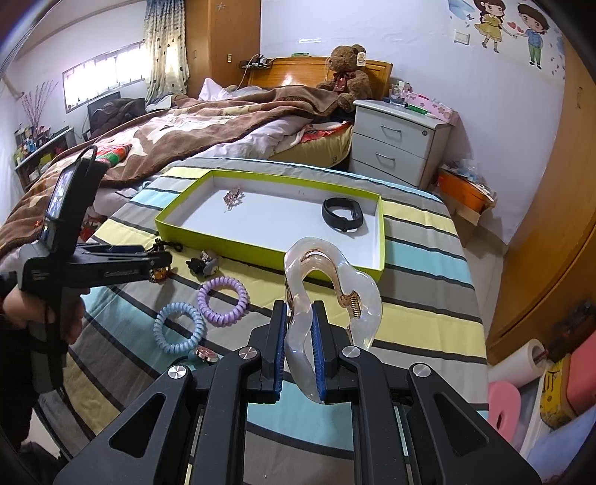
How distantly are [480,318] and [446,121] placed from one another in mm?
1107

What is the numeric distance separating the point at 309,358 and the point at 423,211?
35.1cm

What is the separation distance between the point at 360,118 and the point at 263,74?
1.405 meters

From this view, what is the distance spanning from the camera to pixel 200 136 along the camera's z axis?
0.750m

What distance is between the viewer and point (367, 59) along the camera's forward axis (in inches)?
39.12

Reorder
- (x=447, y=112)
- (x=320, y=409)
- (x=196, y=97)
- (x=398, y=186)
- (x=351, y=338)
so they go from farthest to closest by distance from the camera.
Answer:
(x=196, y=97) > (x=447, y=112) > (x=398, y=186) > (x=320, y=409) > (x=351, y=338)

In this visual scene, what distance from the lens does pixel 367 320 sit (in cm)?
9.9

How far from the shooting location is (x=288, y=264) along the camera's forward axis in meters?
0.118

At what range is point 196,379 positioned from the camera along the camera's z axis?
0.064 m

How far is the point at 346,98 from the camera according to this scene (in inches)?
36.44

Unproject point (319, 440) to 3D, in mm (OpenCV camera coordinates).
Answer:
(17, 142, 128)

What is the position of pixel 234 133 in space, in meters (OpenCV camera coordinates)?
(-0.246, -0.466, 0.806)

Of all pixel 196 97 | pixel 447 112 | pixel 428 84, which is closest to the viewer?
pixel 447 112

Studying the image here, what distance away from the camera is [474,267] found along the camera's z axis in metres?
0.937

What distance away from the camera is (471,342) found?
17.8 cm

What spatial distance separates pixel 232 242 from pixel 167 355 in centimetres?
13.1

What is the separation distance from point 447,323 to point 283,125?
0.887 m

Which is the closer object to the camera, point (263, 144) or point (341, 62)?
point (263, 144)

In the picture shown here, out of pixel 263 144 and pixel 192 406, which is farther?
pixel 263 144

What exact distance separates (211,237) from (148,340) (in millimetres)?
128

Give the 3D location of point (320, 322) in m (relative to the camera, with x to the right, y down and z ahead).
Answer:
(0.010, 0.030, 0.093)

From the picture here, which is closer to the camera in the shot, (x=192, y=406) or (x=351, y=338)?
(x=192, y=406)

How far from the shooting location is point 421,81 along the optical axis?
0.914m
